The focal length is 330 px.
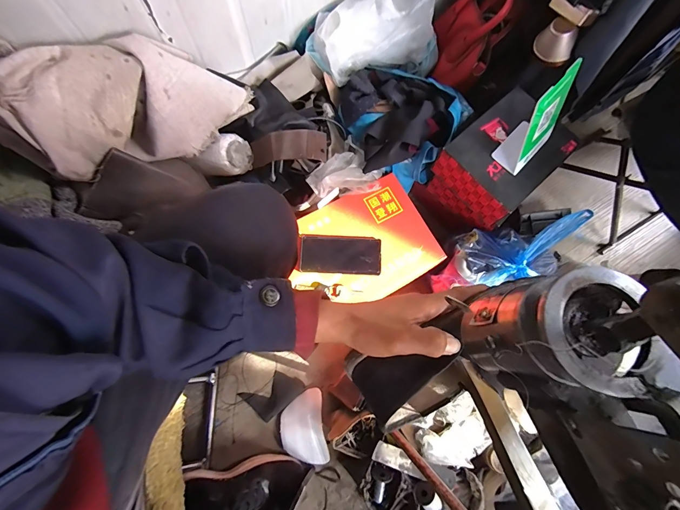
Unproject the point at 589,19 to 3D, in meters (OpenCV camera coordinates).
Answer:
(0.395, -0.373, 0.519)

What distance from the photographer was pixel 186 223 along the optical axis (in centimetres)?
33.2

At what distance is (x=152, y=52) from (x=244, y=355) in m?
0.566

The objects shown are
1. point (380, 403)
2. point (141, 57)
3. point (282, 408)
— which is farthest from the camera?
point (282, 408)

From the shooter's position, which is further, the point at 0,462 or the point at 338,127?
the point at 338,127

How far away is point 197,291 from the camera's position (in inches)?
11.18

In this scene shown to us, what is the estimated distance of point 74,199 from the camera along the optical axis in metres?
0.515

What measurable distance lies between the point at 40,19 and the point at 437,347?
643 millimetres

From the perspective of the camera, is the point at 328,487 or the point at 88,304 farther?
the point at 328,487

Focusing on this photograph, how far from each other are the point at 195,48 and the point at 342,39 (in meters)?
0.269

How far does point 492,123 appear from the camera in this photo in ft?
1.990

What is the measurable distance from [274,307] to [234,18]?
552 millimetres

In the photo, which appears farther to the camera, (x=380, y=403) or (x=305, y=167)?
(x=305, y=167)

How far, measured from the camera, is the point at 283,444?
66.4 cm

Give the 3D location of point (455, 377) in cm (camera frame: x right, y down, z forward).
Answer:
(12.9, 13.7, 36.5)

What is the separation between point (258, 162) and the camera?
0.677m

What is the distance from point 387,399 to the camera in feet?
1.028

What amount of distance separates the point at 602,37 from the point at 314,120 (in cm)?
50.4

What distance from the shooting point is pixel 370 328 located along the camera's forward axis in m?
0.304

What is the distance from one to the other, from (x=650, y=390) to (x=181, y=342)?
30.2 cm

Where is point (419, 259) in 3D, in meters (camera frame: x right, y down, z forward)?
(0.161, 0.008, 0.666)

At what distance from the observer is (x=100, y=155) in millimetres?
492

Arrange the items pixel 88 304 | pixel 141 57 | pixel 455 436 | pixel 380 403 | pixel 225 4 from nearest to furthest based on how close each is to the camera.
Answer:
pixel 88 304, pixel 380 403, pixel 141 57, pixel 225 4, pixel 455 436
